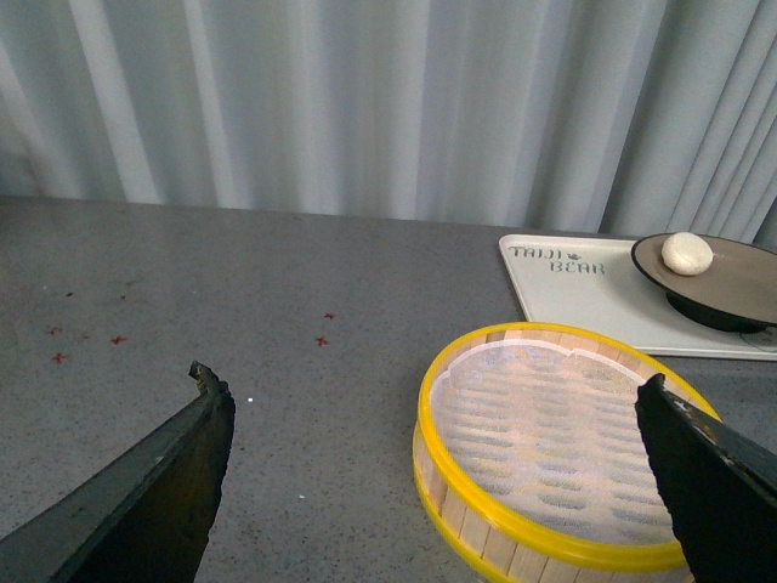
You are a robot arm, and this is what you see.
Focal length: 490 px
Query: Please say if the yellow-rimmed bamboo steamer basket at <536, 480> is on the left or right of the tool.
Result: right
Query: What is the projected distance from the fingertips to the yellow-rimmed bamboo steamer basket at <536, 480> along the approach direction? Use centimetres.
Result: 15.3
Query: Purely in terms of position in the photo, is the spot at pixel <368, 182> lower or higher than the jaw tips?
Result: higher
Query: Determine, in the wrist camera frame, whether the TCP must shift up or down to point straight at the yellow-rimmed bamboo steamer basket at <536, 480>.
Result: down
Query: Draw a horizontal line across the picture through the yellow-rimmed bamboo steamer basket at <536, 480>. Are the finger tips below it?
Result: no
